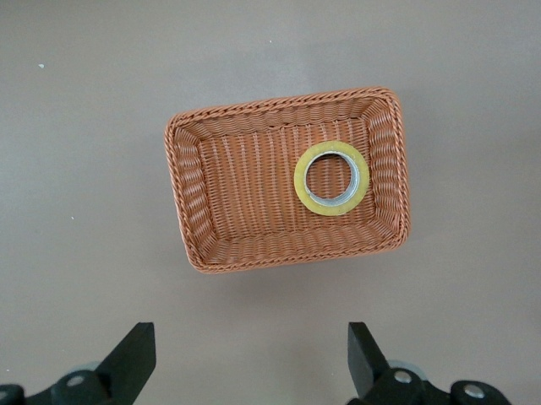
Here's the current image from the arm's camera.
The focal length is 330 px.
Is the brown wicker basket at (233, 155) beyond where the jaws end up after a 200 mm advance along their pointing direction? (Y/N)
Y
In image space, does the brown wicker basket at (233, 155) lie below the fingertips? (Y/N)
N.
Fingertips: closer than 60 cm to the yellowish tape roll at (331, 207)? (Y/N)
Y
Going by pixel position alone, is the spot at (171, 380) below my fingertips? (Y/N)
Y.
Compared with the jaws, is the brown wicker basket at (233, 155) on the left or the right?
Hmm, left.
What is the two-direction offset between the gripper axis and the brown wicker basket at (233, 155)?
Move the gripper 54 mm left and 111 mm up.
